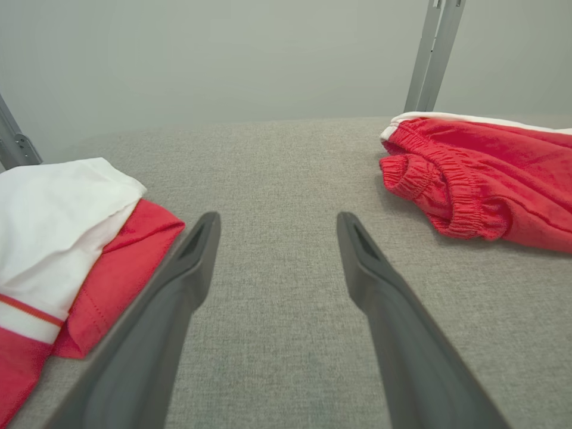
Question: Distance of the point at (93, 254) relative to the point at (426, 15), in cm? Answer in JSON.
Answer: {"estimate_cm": 73}

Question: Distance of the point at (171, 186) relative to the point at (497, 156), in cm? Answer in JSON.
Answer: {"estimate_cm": 28}

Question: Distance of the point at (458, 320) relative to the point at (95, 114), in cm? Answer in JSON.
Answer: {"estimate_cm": 81}

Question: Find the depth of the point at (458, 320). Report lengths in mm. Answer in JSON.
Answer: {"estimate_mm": 171}

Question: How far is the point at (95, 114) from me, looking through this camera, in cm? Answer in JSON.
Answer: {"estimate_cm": 67}

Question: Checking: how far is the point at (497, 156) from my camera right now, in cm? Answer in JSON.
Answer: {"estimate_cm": 23}

